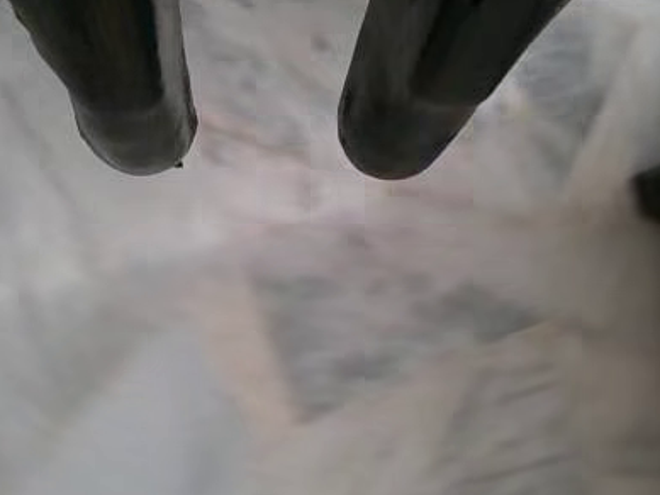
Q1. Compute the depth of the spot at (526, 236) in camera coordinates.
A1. 78.9cm or so.

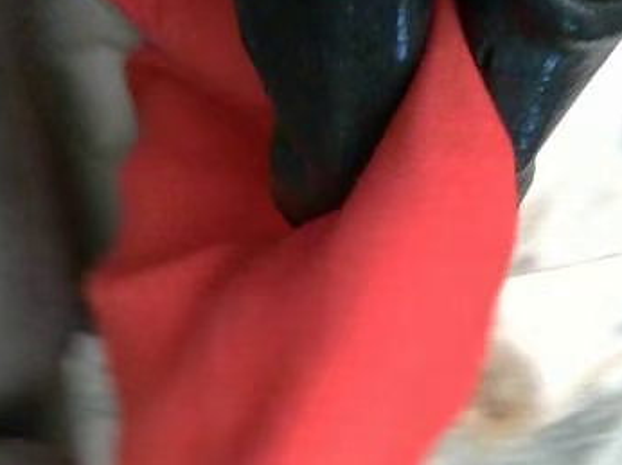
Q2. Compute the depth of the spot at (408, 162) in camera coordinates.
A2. 6.3cm or so.

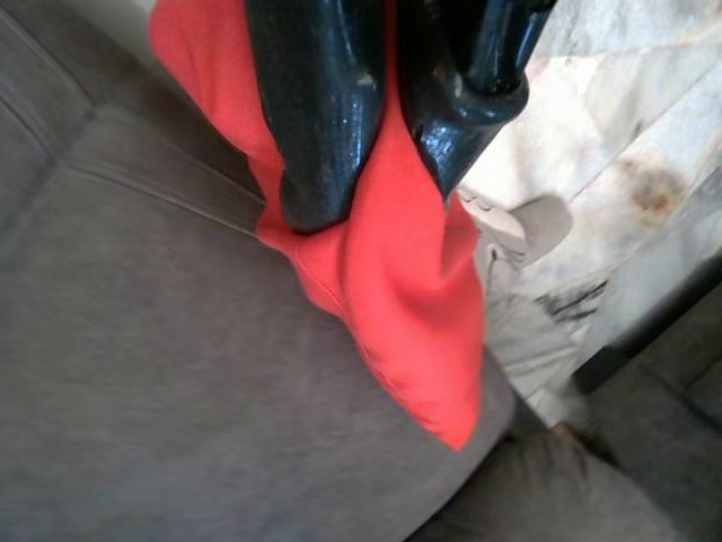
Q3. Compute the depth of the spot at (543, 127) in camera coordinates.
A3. 80.8cm or so.

